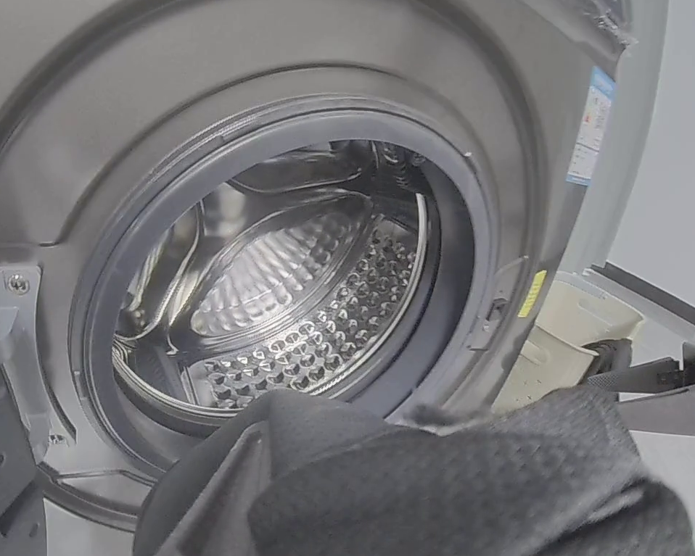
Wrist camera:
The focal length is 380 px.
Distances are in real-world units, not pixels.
Query: Let me check the distance from point (195, 138) to point (418, 14).
Result: 15.0 cm
Query: Point (418, 14) or point (28, 121), which one's closer?
Result: point (28, 121)
Query: Can you measure point (59, 99) to point (114, 417)?
Result: 19.6 cm
Query: need distance point (9, 476) to point (264, 13)
Result: 25.2 cm
Query: In this picture, how far from the camera is point (264, 13)?
Result: 15.1 cm
Query: Need depth of point (195, 138) from the camera.
Result: 16.4 cm
